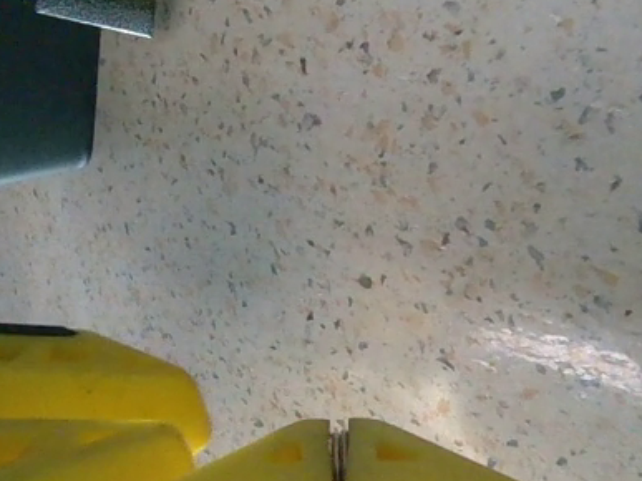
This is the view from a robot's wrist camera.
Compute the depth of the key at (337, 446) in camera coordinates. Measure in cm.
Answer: 8.2
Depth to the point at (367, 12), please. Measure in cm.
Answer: 12.1
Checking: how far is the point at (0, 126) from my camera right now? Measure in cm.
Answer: 18.8
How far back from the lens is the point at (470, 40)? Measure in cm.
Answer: 10.8
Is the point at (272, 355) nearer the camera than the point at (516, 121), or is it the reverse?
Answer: point at (516, 121)
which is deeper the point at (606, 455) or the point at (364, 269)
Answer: point at (364, 269)
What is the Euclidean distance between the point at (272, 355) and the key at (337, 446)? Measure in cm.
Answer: 9.6
